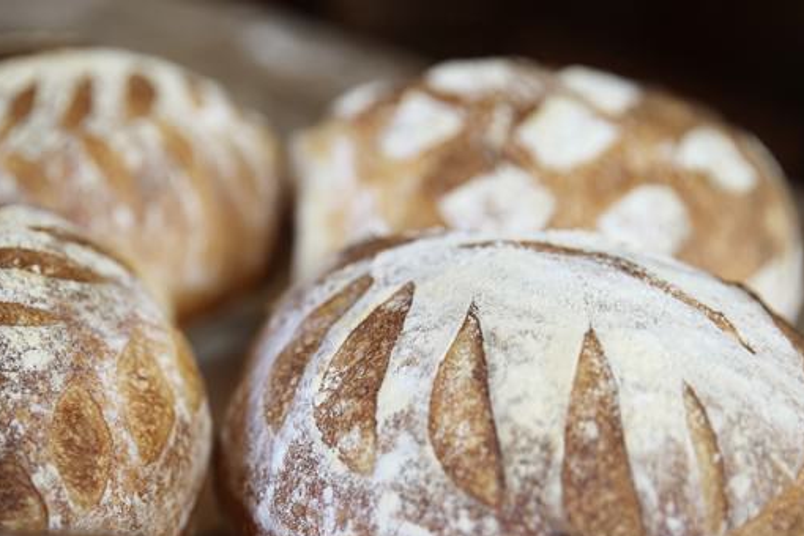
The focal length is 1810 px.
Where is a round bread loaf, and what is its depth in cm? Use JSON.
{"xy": [549, 172], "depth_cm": 75.2}
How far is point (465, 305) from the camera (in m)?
0.610
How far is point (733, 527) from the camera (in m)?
0.569
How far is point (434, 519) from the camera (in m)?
0.578
